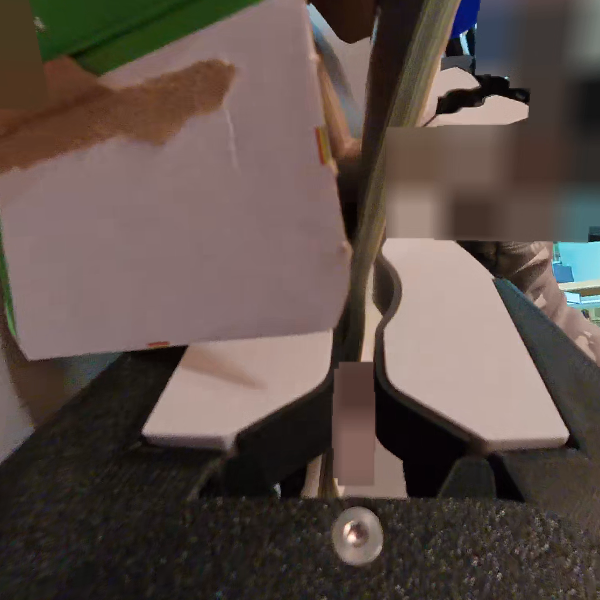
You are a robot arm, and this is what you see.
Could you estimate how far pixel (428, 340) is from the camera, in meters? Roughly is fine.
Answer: 0.08
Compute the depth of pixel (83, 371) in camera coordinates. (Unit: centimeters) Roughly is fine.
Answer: 12
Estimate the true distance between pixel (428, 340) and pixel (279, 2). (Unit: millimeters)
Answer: 60
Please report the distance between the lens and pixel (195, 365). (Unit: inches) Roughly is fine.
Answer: 3
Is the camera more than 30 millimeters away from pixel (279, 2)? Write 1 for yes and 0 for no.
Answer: 1
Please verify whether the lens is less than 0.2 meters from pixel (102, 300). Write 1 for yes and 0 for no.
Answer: 1
